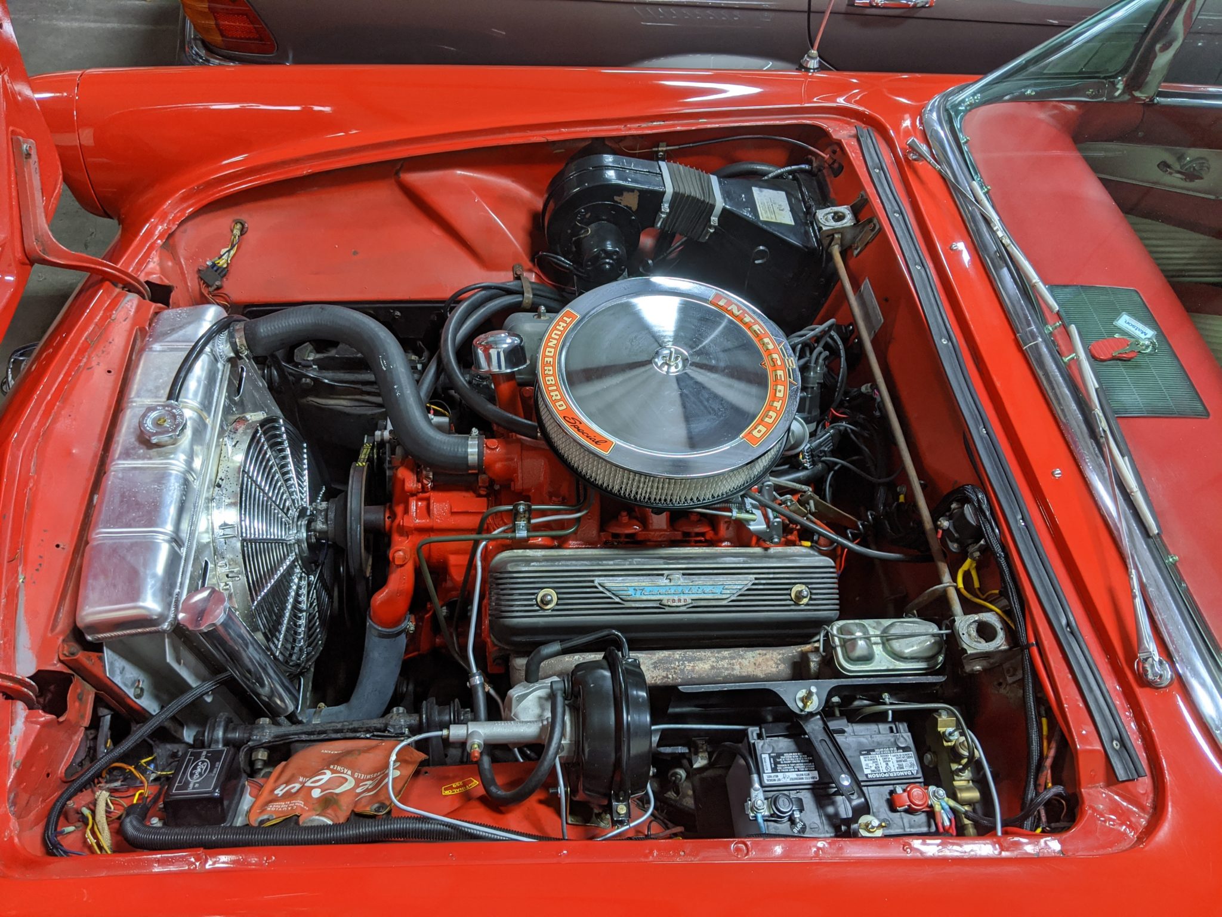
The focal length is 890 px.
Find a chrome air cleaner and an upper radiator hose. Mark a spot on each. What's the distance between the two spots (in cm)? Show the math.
Chrome air cleaner: pixel (665, 390), depth ≈ 127.8 cm
Upper radiator hose: pixel (380, 367), depth ≈ 142.5 cm
Difference across the image ≈ 45.1 cm
Depth difference = 142.5 − 127.8 = 14.7 cm
Distance = √(difference across the image² + depth difference²) = √(45.1² + 14.7²) = 47.4 cm
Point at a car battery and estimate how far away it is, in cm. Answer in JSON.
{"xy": [815, 788], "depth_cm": 115.7}
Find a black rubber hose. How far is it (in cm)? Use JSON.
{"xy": [302, 835], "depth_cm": 105.3}
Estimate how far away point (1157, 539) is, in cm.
120.8
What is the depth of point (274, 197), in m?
1.608
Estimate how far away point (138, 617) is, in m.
1.053
